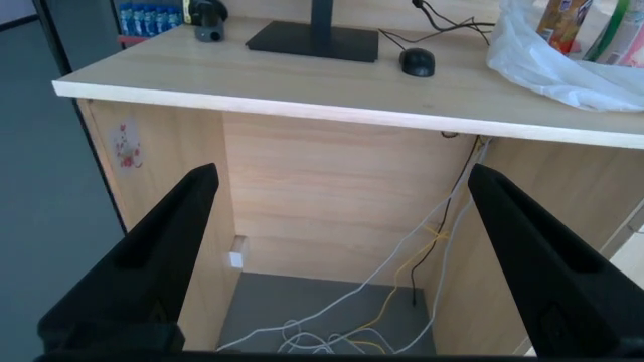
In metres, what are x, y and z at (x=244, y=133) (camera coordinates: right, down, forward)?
(-0.216, -0.152, 0.904)

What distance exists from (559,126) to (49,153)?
2.189 meters

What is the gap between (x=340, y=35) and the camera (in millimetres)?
622

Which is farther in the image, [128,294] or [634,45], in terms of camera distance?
[634,45]

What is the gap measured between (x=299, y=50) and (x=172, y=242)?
0.496 meters

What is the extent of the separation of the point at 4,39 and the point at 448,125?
3.505 m

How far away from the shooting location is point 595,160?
530 millimetres

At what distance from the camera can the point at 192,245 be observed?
0.106 metres

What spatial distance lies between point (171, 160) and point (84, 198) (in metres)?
1.214

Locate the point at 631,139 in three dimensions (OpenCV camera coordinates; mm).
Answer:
(351, -56, 365)

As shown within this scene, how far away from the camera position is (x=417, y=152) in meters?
0.905

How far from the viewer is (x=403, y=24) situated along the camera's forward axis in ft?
2.499

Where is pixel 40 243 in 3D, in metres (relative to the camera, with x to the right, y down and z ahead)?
(-1.201, 0.237, 1.378)

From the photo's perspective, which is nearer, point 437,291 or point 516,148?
point 516,148

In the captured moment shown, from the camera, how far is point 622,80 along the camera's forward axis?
0.390 metres

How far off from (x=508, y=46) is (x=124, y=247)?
561 mm

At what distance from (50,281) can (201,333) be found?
808 millimetres

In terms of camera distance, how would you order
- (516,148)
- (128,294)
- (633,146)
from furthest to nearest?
(516,148) > (633,146) > (128,294)

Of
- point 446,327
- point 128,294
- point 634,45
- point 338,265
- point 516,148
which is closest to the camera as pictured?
point 128,294

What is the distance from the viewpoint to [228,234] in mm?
1079

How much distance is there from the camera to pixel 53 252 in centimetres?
135.7

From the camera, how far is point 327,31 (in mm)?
594

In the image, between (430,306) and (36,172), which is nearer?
(430,306)
